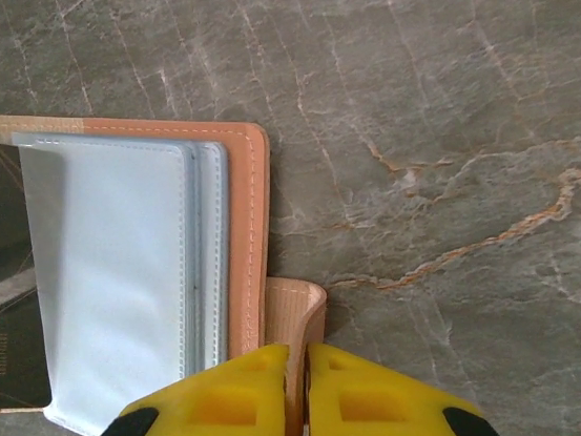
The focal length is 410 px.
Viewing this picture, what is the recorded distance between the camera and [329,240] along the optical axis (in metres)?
0.11

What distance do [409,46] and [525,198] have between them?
0.141 feet

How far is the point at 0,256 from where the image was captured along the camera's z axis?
124 mm

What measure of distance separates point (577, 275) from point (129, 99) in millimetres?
122

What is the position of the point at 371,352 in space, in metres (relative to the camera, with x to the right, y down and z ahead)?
(0.022, 0.036, 0.110)

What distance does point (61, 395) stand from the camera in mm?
137

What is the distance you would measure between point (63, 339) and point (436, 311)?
114 millimetres

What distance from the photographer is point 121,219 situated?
4.54 inches

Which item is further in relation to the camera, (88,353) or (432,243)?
(88,353)

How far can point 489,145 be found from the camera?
0.09 m

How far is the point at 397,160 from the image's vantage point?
0.10 metres

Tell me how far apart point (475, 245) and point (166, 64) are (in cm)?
9.2

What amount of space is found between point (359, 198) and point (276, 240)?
25 mm

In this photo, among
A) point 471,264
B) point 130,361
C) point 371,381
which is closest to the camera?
point 371,381

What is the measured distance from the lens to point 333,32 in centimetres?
9.5

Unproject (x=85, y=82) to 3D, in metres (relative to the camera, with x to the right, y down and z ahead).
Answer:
(-0.059, -0.039, 0.119)

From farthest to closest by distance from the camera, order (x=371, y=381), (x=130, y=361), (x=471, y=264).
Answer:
1. (x=130, y=361)
2. (x=471, y=264)
3. (x=371, y=381)

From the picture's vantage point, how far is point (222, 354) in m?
0.12

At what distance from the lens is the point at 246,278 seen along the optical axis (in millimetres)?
112

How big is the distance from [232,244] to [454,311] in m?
0.06

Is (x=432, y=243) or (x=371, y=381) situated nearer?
(x=371, y=381)

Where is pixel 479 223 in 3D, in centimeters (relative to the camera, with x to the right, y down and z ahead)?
(4.4, 0.1, 9.5)

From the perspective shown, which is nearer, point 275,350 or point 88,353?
point 275,350
